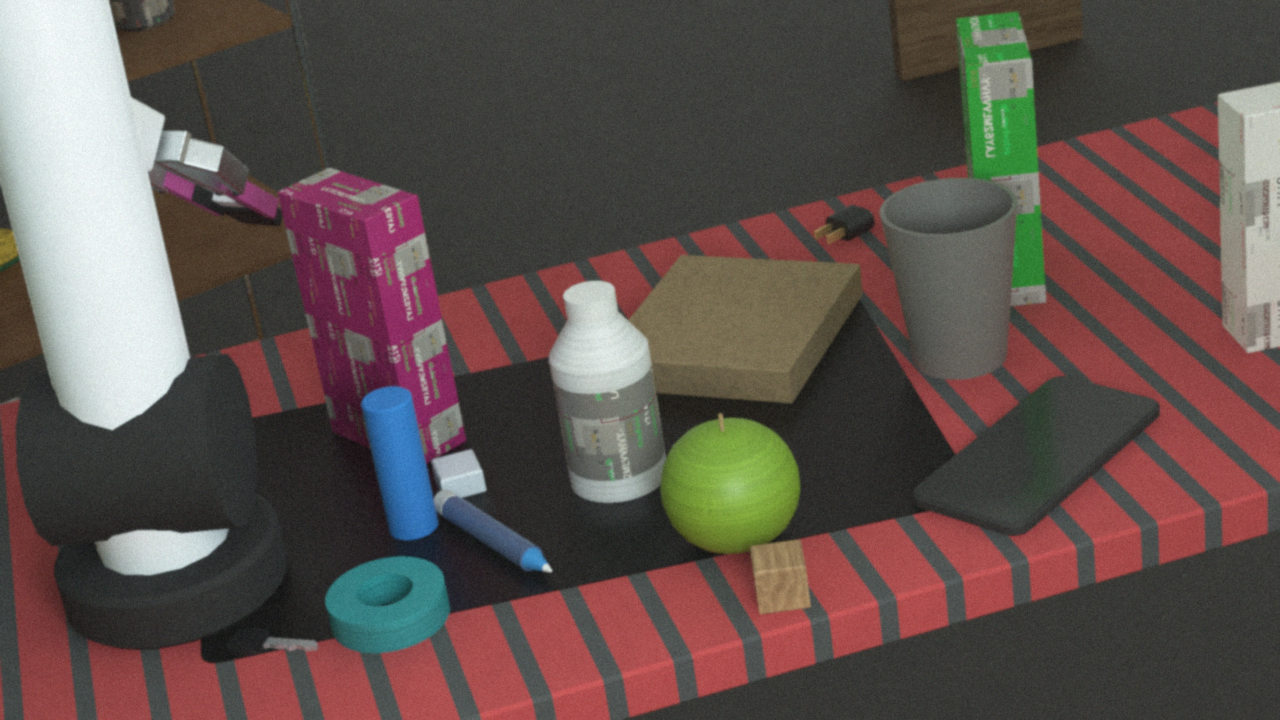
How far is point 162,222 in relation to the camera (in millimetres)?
2514

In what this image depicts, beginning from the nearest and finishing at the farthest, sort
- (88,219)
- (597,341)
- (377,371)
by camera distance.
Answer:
(88,219) → (597,341) → (377,371)

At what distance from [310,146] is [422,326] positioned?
2.651 meters

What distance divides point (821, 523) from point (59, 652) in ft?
1.446

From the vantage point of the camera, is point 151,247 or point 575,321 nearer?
point 151,247

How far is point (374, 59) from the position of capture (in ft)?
14.254

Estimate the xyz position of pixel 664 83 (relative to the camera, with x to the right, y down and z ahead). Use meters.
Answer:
(0.043, -0.487, 4.026)

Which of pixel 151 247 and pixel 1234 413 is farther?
pixel 1234 413

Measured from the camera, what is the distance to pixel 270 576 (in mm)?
1315

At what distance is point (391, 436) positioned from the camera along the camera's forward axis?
1.322 m

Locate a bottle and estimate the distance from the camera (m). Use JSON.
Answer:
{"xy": [606, 399], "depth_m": 1.330}

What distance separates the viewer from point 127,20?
2.334 metres

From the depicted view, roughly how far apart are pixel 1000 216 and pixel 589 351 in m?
0.291

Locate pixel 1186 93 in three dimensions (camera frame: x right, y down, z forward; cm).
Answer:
(87.7, -42.8, 367.1)

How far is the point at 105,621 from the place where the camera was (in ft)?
4.211

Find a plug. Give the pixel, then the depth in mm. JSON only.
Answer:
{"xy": [846, 224], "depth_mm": 1628}

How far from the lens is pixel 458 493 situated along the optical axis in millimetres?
1388

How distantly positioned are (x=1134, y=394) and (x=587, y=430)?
330 mm

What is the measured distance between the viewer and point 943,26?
3851 millimetres
